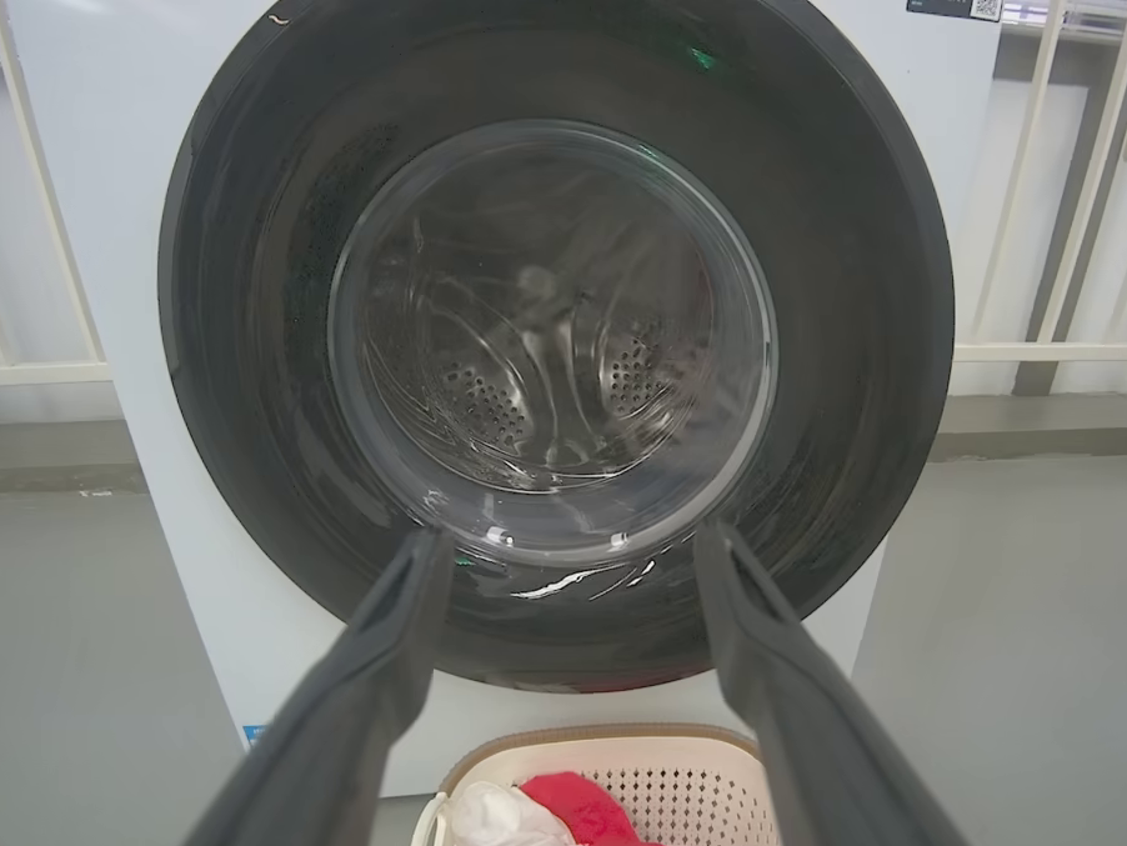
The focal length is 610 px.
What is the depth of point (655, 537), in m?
0.504
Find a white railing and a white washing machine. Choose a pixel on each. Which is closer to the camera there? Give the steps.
White railing: pixel (13, 370), depth ≈ 127.4 cm
White washing machine: pixel (512, 245), depth ≈ 43.2 cm
Comparison: 43.2 < 127.4
Answer: white washing machine
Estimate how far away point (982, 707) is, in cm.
77.2
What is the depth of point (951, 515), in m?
1.212
